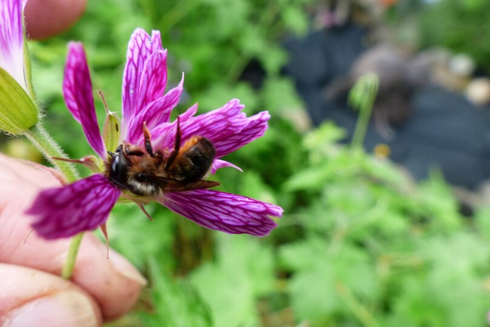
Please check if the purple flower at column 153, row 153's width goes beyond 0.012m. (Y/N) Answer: Y
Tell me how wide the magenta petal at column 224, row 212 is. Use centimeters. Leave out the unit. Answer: 0.4
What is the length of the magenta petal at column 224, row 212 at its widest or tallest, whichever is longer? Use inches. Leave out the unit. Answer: 0.5
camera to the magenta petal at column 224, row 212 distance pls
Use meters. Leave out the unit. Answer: 0.062
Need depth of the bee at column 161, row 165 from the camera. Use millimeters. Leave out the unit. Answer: 60
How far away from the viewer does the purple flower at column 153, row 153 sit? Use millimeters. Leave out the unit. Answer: 60
